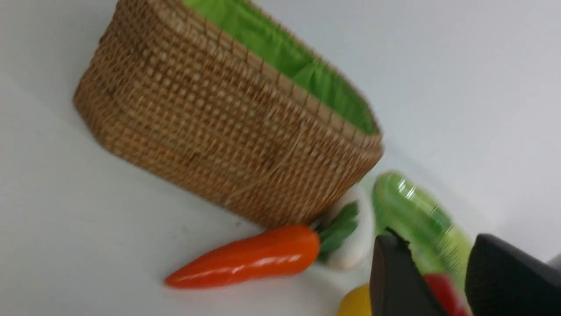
Question: Range to pixel (168, 259)?
Answer: 27.8 cm.

Question: For pixel (500, 290) and pixel (339, 171), which is farther from the camera?
Answer: Pixel (339, 171).

Question: Roughly how far is pixel (437, 143) from pixel (312, 18) in the actual scene?
Answer: 40.5 cm.

Question: Which one is less deep in the scene, pixel (312, 18) or pixel (518, 214)?
Answer: Pixel (312, 18).

